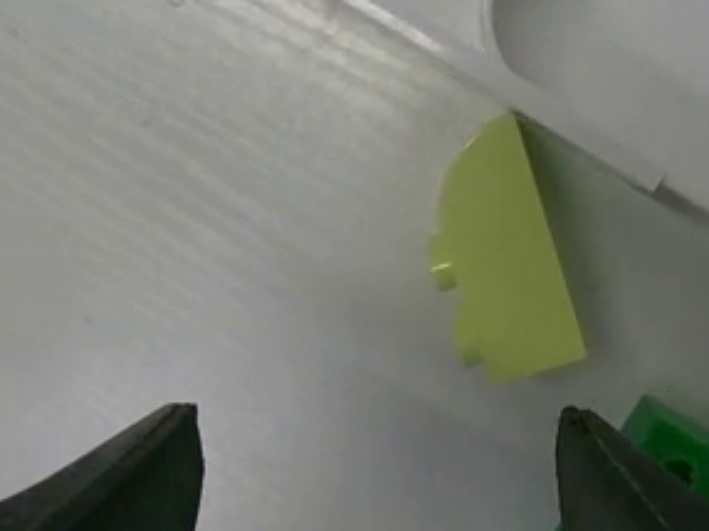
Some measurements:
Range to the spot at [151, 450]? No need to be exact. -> roughly 12 cm
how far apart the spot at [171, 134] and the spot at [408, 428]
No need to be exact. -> roughly 8 cm
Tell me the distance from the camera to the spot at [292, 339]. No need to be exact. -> roughly 22 cm
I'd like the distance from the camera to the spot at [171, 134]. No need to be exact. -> roughly 22 cm
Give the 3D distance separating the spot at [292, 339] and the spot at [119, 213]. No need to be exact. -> roughly 5 cm
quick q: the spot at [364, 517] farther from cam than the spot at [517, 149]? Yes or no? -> yes
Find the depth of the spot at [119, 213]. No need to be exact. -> roughly 22 cm
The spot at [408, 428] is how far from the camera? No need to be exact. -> roughly 22 cm
